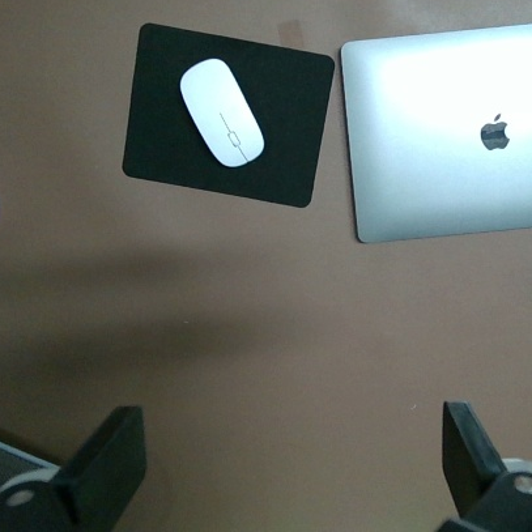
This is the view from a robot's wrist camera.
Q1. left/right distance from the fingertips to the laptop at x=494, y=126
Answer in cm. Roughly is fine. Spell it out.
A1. Right by eighteen centimetres.

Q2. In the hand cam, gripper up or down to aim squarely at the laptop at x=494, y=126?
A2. Up.

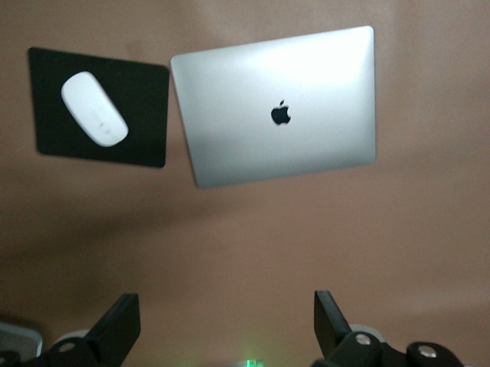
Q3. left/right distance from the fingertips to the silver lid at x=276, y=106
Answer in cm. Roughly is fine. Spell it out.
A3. Right by six centimetres.

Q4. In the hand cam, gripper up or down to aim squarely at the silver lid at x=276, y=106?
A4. Up.

